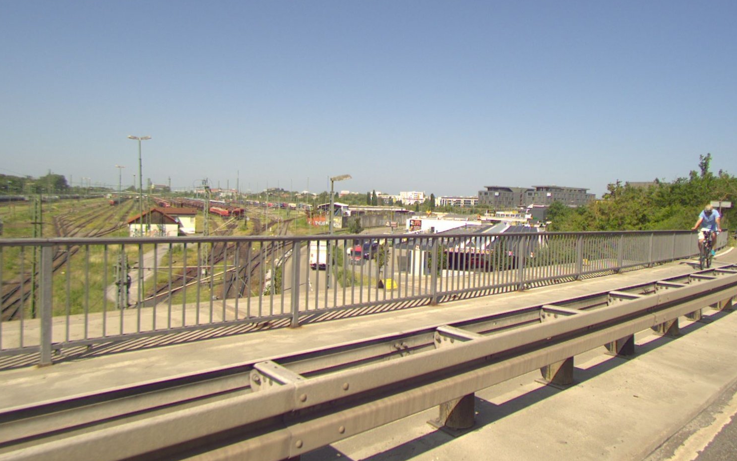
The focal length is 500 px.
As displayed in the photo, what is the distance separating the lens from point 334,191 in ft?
61.8

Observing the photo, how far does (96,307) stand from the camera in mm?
42004

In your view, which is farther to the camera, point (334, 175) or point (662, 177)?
point (662, 177)

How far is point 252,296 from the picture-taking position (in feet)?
160

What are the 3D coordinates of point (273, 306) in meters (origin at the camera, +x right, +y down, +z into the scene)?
(-8.04, 6.20, 42.13)

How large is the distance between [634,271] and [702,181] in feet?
203

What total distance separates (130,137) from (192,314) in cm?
1869

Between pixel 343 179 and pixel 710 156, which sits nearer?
pixel 343 179

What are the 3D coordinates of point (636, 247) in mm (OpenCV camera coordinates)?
(6774, 407, 12560)

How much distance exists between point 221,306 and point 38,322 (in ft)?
48.7

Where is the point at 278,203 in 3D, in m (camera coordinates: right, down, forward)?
(-13.91, -4.06, 76.44)

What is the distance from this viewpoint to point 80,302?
134 feet

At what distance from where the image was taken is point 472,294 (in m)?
8.03

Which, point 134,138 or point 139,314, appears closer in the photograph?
point 134,138

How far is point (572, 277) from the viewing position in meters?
10.7

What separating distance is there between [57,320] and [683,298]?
4112 cm

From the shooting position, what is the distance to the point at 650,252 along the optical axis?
13.4 metres

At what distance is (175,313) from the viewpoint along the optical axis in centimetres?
4096

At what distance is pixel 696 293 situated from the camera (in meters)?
5.54

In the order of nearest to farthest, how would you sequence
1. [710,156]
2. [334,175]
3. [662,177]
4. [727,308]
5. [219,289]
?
[727,308], [334,175], [219,289], [710,156], [662,177]

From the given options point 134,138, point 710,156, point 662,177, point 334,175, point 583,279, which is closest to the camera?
point 583,279

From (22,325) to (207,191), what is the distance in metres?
21.6

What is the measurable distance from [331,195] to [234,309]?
91.7ft
